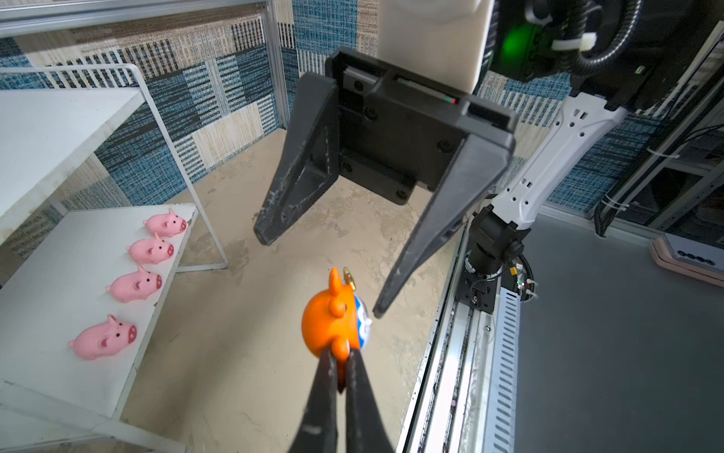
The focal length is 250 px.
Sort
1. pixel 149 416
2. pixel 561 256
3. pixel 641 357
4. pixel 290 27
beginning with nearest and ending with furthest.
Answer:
pixel 149 416, pixel 641 357, pixel 561 256, pixel 290 27

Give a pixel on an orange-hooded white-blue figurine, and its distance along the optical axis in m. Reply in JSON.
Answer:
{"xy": [333, 325], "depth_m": 0.094}

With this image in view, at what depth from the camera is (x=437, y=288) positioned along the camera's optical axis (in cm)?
52.0

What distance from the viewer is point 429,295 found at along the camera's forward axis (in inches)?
20.03

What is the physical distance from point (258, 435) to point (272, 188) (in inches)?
15.46

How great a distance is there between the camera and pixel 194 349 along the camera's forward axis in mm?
427

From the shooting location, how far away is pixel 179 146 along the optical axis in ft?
2.27

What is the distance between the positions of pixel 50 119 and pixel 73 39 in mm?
362

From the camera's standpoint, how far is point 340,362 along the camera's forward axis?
0.278 feet

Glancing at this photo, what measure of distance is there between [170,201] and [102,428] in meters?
0.58

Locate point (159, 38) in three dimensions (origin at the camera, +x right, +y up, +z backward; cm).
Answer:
(-42.4, 38.0, -57.1)

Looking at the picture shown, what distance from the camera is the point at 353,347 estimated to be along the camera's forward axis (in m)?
0.09

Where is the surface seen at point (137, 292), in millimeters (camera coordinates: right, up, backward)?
(-247, -81, -298)

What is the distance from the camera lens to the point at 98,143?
23.8 cm

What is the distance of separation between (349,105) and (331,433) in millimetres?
138

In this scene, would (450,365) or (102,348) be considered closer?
(102,348)

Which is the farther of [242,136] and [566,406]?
[242,136]

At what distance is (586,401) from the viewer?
393 millimetres
